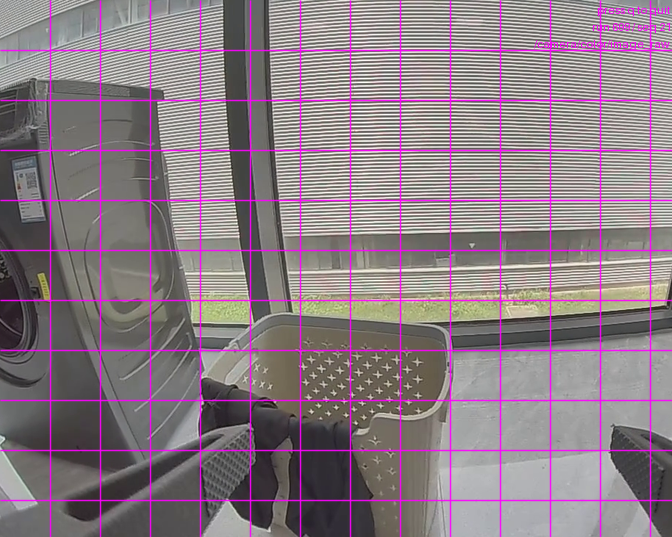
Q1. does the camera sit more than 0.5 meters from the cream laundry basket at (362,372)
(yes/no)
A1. Yes.

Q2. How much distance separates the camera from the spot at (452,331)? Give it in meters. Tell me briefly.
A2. Somewhere near 1.242 meters.

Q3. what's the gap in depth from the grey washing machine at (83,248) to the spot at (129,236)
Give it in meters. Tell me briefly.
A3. Around 0.136 meters, I think.

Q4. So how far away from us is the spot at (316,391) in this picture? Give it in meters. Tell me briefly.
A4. 0.835 meters.

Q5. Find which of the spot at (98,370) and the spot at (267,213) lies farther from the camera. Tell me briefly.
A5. The spot at (267,213) is more distant.

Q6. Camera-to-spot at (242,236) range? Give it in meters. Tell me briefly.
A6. Its depth is about 1.131 meters.

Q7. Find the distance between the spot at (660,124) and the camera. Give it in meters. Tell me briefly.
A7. I'd say 0.919 meters.

